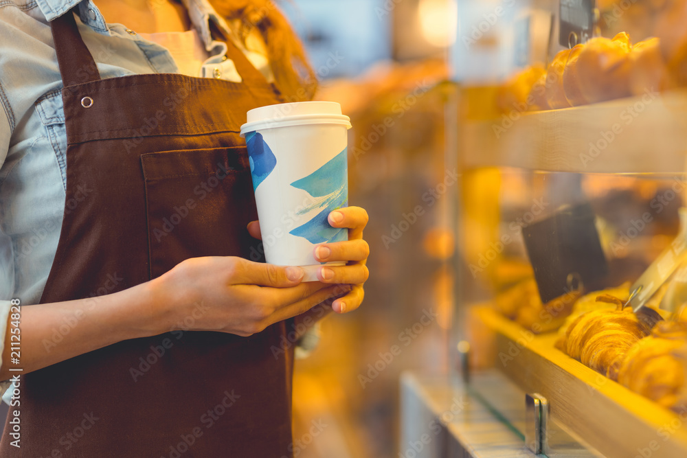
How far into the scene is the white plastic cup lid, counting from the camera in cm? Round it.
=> 55
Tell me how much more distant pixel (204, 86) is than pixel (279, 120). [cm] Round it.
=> 10
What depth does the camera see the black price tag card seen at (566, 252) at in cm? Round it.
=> 65
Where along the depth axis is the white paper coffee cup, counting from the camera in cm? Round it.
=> 57
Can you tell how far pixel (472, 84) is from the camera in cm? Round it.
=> 84
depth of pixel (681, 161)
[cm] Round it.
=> 49
